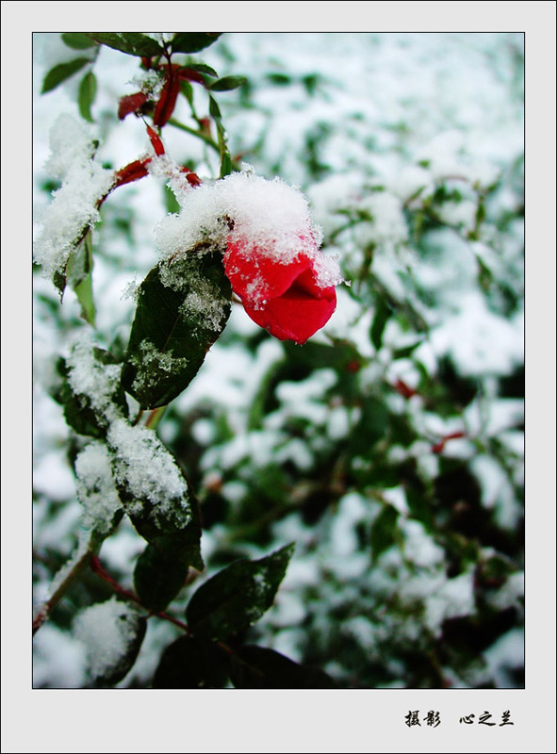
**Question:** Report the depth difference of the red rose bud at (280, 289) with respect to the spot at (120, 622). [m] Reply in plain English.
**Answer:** Roughly -0.098 meters.

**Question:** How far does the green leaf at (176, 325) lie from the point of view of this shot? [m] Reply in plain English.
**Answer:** That's 0.183 meters.

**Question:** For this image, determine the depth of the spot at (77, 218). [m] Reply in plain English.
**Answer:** 0.197 meters, roughly.

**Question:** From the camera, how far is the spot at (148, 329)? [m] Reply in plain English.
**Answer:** Approximately 0.184 meters.

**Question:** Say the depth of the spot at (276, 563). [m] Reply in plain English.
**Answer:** Close to 0.250 meters.

